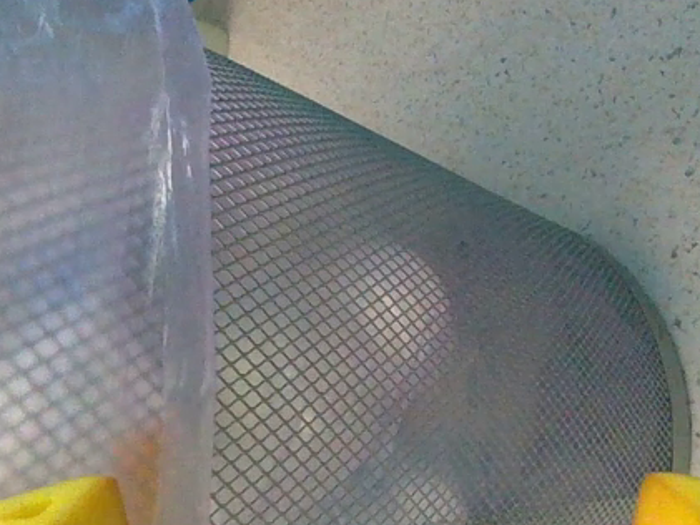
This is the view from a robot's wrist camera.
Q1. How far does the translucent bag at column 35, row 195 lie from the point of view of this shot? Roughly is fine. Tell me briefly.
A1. 0.11m from the camera.

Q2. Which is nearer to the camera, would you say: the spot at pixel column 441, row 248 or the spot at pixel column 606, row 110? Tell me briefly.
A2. The spot at pixel column 441, row 248, it seems.

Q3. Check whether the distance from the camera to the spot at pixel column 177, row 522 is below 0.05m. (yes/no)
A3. no

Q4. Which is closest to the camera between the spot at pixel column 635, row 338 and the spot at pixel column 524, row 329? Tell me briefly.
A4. Should be the spot at pixel column 524, row 329.

